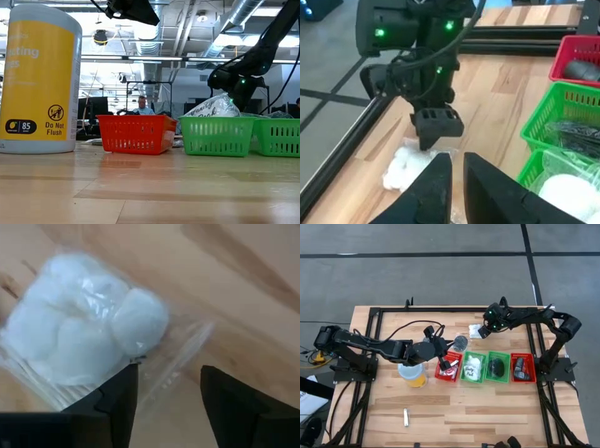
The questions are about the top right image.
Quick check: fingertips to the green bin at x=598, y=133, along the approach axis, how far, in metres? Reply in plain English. Ignoring sideways offset, the green bin at x=598, y=133 is ahead of the fingertips along the tool axis by 0.207 m.
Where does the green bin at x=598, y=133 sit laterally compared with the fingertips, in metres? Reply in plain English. The lateral move that lines the hand up with the green bin at x=598, y=133 is 0.172 m right.
